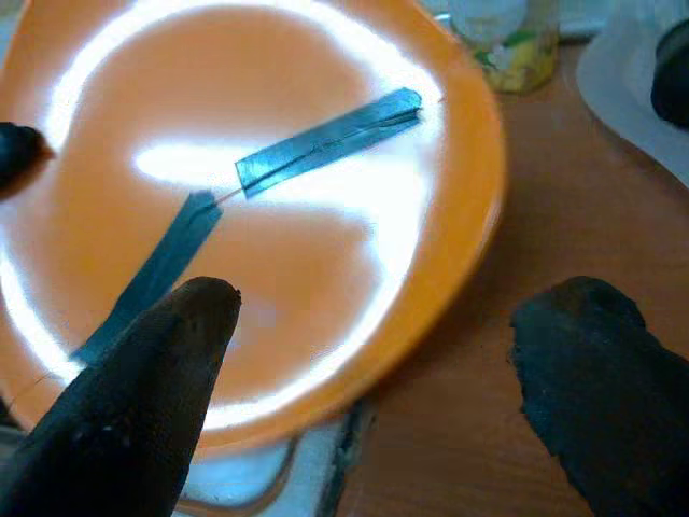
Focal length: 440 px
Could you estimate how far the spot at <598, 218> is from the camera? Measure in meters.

0.218 meters or so.

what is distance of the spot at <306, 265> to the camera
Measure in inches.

The depth is 6.2 inches.

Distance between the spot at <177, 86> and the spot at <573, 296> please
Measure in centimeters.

Roughly 18.1 centimeters.

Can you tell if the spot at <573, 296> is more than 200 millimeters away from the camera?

Nope

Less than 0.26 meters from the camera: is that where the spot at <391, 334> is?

Yep

